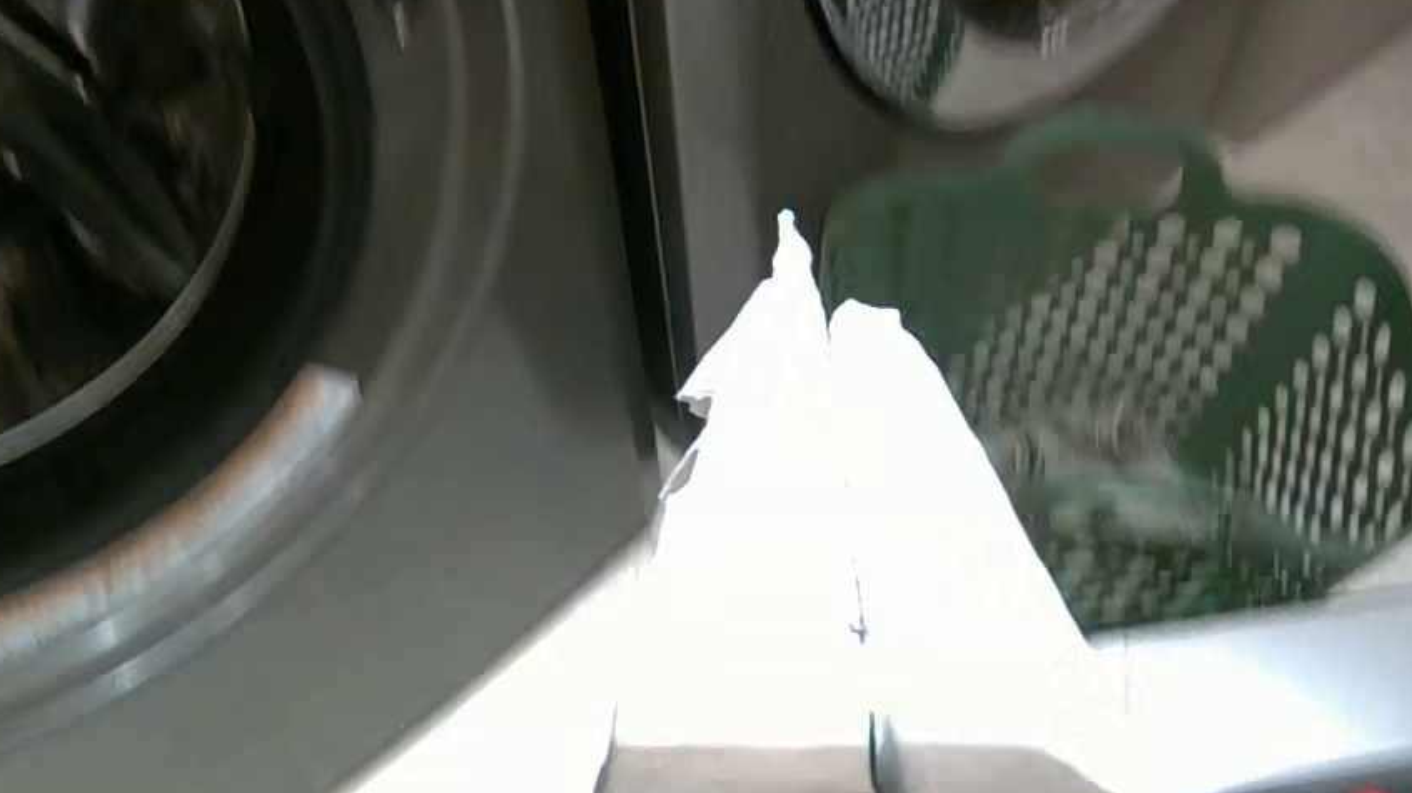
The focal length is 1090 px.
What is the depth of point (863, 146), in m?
0.742
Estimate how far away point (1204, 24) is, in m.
0.947
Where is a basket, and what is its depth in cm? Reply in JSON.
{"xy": [1180, 353], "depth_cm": 88.6}
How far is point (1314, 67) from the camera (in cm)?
118.0
